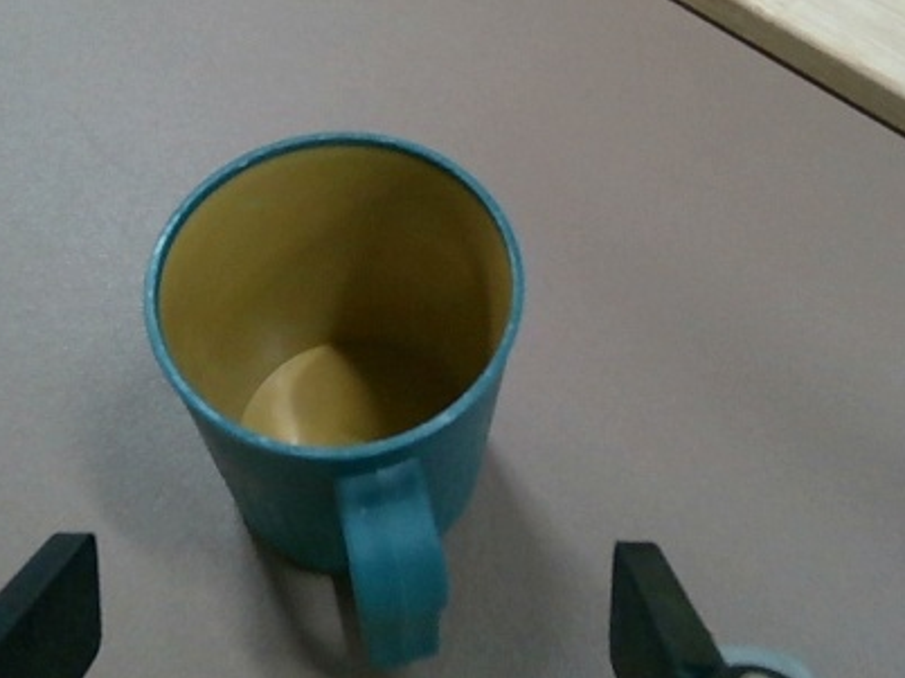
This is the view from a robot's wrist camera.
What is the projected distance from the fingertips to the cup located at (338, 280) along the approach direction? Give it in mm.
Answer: 98 mm.
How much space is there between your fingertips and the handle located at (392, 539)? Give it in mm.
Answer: 11 mm.
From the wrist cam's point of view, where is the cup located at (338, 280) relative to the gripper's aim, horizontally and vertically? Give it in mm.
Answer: Left 11 mm; up 47 mm.
